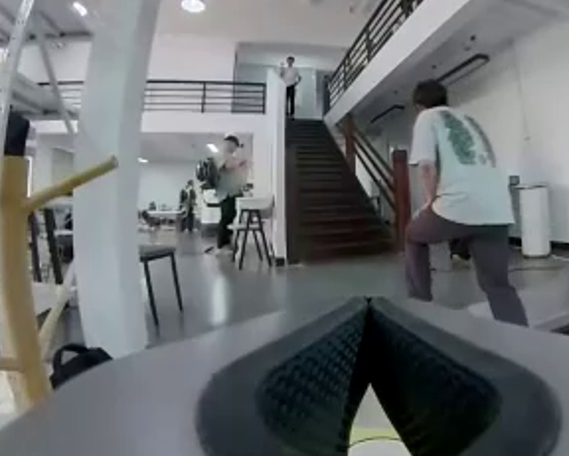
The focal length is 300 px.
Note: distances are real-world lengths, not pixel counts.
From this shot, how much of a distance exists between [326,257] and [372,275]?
96.9 centimetres

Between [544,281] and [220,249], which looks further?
[220,249]

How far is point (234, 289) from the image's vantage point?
2.708 metres

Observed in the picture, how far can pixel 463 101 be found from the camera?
3.415 metres

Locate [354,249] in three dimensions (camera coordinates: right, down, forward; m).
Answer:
(0.879, 0.297, 3.822)

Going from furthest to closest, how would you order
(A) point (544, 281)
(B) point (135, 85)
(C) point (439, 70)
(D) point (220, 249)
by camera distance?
(D) point (220, 249) > (C) point (439, 70) > (A) point (544, 281) > (B) point (135, 85)

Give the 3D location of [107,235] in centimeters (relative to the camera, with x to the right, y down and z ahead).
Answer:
(-74.7, 5.8, 127.3)

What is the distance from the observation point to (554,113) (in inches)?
82.38

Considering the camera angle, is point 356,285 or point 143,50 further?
point 356,285

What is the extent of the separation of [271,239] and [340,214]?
103.8 cm

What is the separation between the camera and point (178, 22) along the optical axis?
4.720 m

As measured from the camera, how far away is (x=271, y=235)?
3.637m

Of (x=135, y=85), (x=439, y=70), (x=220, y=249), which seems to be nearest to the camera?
(x=135, y=85)

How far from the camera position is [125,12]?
1163 mm

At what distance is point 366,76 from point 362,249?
2510mm

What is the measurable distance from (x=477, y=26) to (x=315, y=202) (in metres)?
3.067

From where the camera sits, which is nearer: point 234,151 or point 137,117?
point 137,117

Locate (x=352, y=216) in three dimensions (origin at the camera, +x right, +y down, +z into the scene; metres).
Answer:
(0.932, -0.148, 4.119)

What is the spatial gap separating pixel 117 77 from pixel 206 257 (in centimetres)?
309.1

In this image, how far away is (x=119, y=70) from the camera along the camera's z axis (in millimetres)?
1196

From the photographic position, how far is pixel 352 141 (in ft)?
15.064

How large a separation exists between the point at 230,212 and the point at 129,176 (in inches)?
106.48

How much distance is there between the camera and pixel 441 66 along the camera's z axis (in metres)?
3.257
